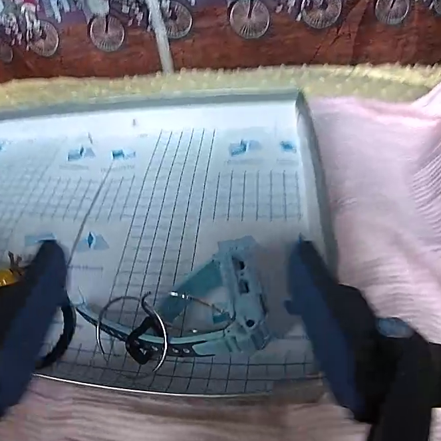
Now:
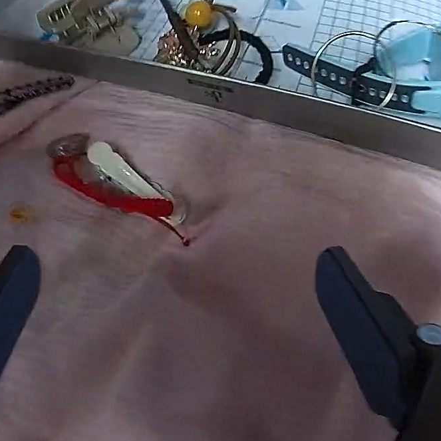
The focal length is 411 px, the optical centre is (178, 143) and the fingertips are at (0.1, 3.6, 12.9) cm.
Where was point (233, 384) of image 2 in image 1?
out of view
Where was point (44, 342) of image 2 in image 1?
out of view
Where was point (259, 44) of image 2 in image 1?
[63, 300]
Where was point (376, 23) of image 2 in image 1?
[178, 246]
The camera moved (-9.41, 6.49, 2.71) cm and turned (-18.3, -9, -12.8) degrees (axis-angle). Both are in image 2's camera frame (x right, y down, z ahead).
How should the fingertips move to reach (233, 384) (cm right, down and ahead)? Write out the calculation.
In image 1: out of view, so can't triangulate
Estimated depth ~ 11.9 cm
Right of the camera ~ 1.9 cm
Down from the camera ~ 8.1 cm
From the fingertips = (right, down, depth) - fingertips = (1.9, 8.1, 11.9) - (0.1, 3.6, 12.9) = (1.8, 4.5, -1.0) cm
Would the fingertips close on that exact spot? no
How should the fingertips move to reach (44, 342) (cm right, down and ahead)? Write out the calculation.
In image 1: out of view, so can't triangulate
Estimated depth ~ 12.4 cm
Right of the camera ~ -4.6 cm
Down from the camera ~ 6.8 cm
From the fingertips = (right, down, depth) - fingertips = (-4.6, 6.8, 12.4) - (0.1, 3.6, 12.9) = (-4.7, 3.2, -0.5) cm
Would the fingertips close on that exact spot? no
